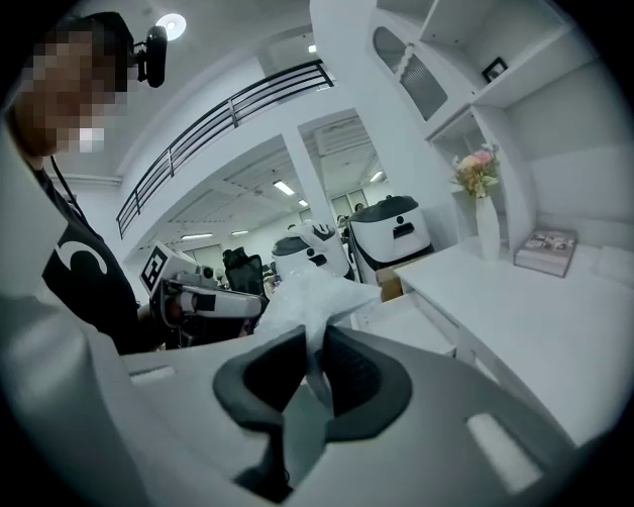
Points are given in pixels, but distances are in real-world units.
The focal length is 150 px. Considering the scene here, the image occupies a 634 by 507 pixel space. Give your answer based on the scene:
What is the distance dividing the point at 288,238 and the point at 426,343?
3.195 feet

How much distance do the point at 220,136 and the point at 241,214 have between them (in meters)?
2.44

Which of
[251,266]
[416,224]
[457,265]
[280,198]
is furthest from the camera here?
[280,198]

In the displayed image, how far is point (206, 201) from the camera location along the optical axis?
2948 millimetres

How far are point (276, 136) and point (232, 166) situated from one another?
2.611 ft

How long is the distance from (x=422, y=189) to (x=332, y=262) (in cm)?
100.5

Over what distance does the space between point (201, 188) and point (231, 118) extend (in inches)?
50.50

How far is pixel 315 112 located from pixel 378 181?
3530mm

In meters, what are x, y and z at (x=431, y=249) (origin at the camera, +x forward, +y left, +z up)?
(1.019, -0.887, 0.024)

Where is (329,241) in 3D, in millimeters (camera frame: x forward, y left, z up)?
(1076, -90, 83)

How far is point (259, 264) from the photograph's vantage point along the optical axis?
4.896 feet

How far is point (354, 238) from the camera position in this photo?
4.207 feet

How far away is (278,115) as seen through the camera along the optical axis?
1.60 metres

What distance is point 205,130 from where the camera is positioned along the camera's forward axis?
6.173ft

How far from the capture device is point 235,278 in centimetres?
157.3

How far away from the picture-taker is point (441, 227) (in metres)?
1.02

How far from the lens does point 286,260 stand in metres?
1.05

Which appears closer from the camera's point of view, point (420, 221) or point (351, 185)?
point (420, 221)

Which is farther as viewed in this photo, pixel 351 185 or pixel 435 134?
pixel 351 185

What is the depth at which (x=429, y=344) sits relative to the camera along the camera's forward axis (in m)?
0.42

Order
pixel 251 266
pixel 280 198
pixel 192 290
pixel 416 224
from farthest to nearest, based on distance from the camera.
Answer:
pixel 280 198, pixel 251 266, pixel 416 224, pixel 192 290

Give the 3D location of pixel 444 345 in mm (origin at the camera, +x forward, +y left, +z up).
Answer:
(377, -428, -312)

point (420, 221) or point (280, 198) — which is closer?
point (420, 221)
